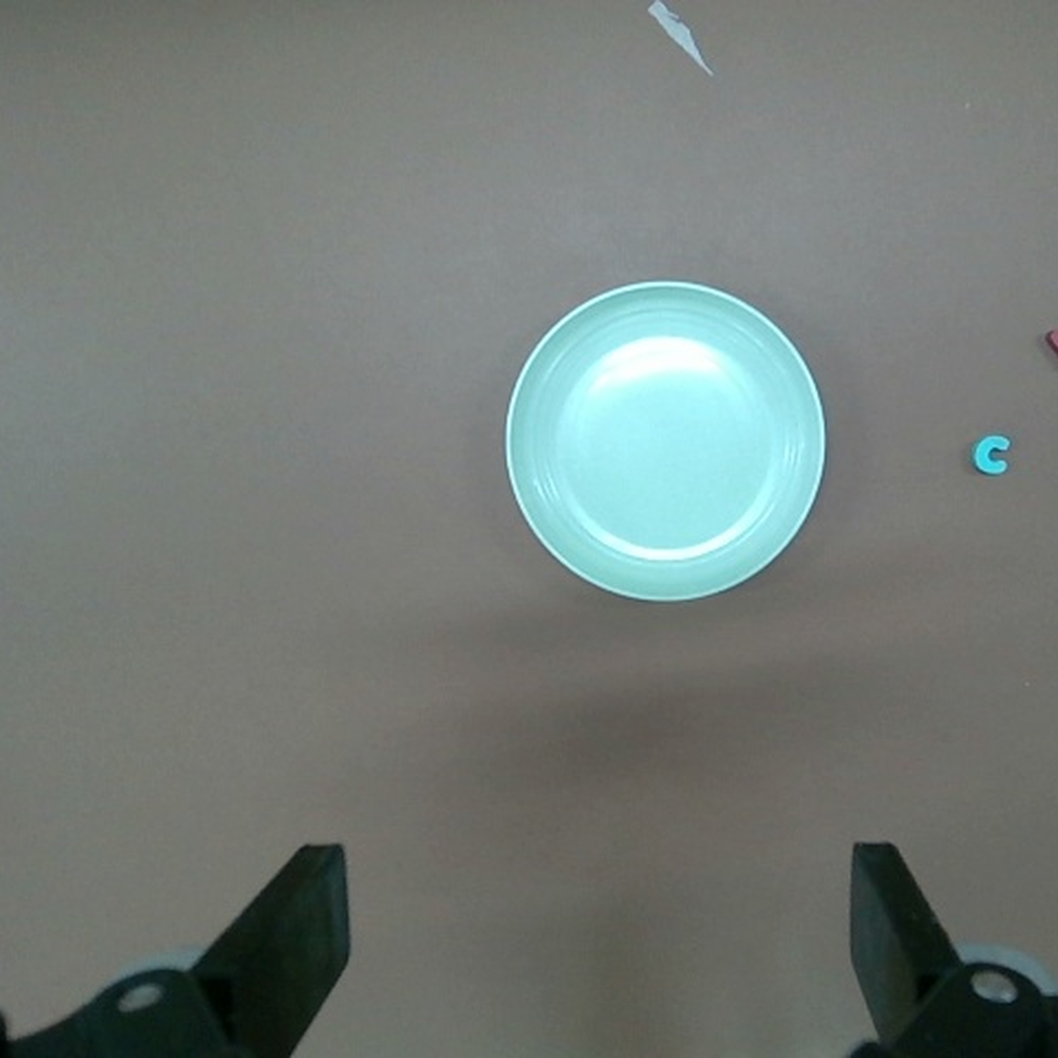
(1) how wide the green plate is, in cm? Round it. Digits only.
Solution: 20
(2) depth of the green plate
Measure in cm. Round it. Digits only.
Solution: 55
